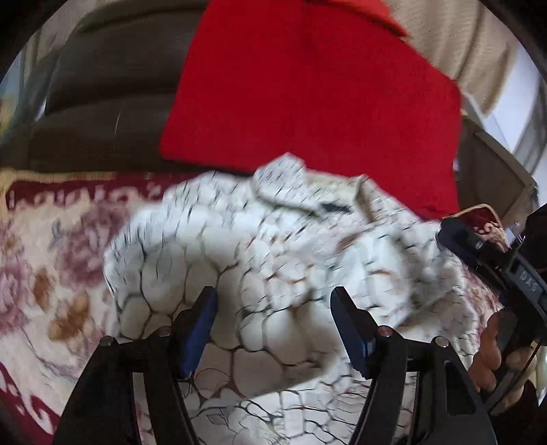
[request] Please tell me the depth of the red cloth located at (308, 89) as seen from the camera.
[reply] The depth is 37 cm.
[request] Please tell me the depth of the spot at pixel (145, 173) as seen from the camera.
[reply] The depth is 34 cm.
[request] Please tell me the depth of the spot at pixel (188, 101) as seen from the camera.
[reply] The depth is 32 cm.
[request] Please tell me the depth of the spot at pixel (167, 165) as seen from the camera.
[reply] The depth is 35 cm.
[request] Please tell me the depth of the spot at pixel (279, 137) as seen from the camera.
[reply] The depth is 39 cm.
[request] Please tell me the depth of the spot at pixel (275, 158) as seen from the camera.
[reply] The depth is 39 cm.
